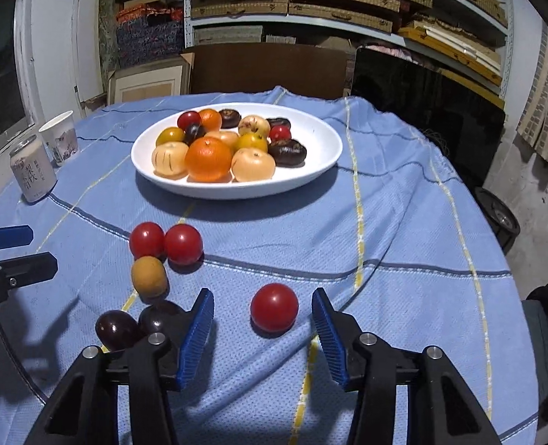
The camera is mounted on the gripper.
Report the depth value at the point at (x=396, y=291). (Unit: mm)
159
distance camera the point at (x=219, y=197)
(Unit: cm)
19.6
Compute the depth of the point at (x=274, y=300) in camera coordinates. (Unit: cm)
12.5
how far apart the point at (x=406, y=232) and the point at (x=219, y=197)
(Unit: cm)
17.8
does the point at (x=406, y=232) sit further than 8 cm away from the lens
Yes.
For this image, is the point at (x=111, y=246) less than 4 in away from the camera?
No.
